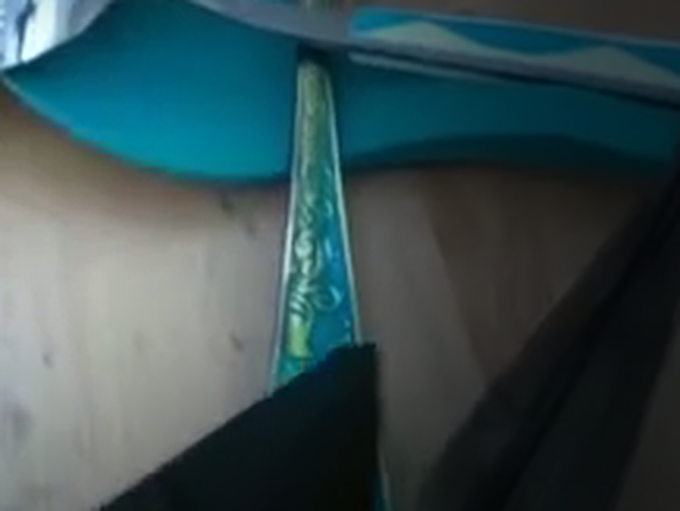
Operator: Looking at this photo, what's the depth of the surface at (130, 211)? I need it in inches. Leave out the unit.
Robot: 6
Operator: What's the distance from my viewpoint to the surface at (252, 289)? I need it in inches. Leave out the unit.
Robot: 5
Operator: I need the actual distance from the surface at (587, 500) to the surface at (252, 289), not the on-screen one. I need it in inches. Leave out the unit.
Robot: 2
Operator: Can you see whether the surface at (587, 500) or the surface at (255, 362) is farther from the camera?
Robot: surface at (255, 362)
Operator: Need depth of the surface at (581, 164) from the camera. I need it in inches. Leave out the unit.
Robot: 5
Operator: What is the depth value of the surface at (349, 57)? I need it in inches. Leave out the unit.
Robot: 6
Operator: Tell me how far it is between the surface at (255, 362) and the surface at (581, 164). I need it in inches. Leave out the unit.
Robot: 2
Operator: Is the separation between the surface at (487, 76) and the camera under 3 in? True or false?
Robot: false
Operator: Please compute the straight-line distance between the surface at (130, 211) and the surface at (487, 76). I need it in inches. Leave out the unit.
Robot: 2
